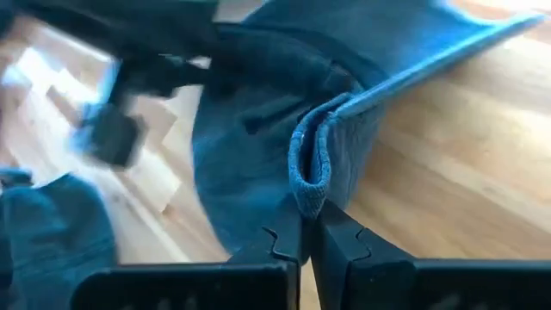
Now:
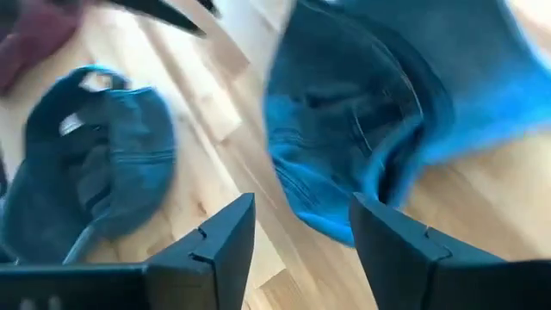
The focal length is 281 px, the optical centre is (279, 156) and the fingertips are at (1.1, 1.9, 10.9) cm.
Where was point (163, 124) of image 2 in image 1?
[89, 210]
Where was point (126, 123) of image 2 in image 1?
[32, 224]
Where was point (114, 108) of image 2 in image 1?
[12, 210]
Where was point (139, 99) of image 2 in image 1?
[50, 190]
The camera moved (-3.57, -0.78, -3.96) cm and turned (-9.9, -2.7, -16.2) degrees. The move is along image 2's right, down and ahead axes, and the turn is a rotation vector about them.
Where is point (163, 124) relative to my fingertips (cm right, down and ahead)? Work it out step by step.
Same point in image 1: (89, 210)
Lens distortion: small
Corrected for the turn = (89, 210) rotated by (9.9, 2.7, 16.2) degrees = (107, 109)
Parallax in x = 107 - 163 = -56 px
Pixels from centre = 107 - 279 = -172 px
Depth = (focal length * move right - pixels from centre * move ahead) / parallax = (281 * (-3.57) - (-172) * (-3.96)) / (-56) = (-1003.17 - 681.12) / (-56) = -1684.29 / (-56) = 30.1 cm
Right of the camera: about -12.6 cm
Down from the camera: about -3.4 cm
From the fingertips = (right, down, depth) - fingertips = (-12.6, -3.4, 30.1) - (1.1, 1.9, 10.9) = (-13.7, -5.3, 19.2) cm
Between the fingers? no
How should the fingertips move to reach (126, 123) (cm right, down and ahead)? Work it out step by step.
Same point in image 1: (32, 224)
Lens distortion: small
Corrected for the turn = (32, 224) rotated by (9.9, 2.7, 16.2) degrees = (54, 107)
Parallax in x = 54 - 126 = -72 px
Pixels from centre = 54 - 279 = -225 px
Depth = (focal length * move right - pixels from centre * move ahead) / parallax = (281 * (-3.57) - (-225) * (-3.96)) / (-72) = (-1003.17 - 891) / (-72) = -1894.17 / (-72) = 26.3 cm
Right of the camera: about -14.6 cm
Down from the camera: about -3.1 cm
From the fingertips = (right, down, depth) - fingertips = (-14.6, -3.1, 26.3) - (1.1, 1.9, 10.9) = (-15.7, -5.0, 15.4) cm
Between the fingers? no
